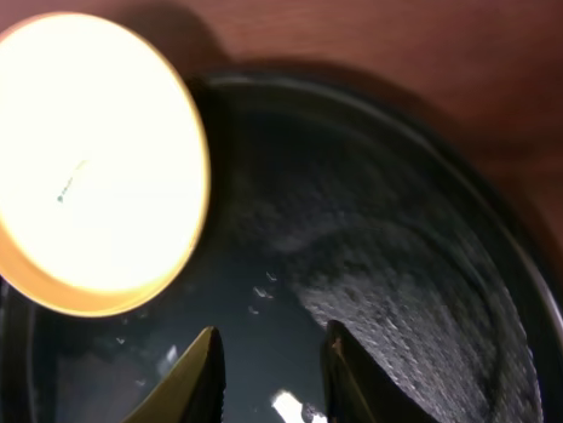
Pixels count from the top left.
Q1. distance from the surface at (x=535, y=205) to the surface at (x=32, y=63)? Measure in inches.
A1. ~11.5 inches

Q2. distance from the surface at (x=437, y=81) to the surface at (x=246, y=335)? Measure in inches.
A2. ~6.8 inches

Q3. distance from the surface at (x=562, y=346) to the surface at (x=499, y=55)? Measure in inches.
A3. ~5.3 inches

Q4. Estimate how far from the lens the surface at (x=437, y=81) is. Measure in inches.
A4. ~8.0 inches

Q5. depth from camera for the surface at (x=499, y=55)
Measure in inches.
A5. ~7.7 inches

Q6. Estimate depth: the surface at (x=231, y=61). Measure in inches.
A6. ~9.8 inches

